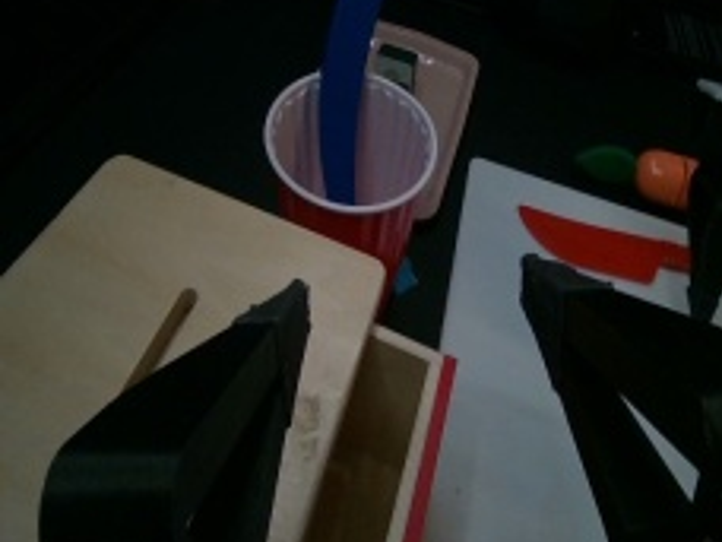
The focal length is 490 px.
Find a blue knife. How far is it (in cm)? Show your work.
Pixel: (359, 42)
Edges: (320, 75), (361, 81)
Apparent size = √((361 − 320)² + (81 − 75)²) = 41 px
Actual size ≈ 2.4 cm
Distance from the camera = focal length × actual size / apparent size = 490 × 2.4 / 41 = 28.7 cm
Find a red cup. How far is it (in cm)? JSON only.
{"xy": [391, 150], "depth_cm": 31.3}
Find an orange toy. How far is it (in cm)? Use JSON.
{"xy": [660, 172], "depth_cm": 40.9}
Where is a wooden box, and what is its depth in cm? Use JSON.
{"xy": [159, 340], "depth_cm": 18.9}
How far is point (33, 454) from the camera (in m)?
0.162
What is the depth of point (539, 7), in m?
0.545
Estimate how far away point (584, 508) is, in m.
0.273
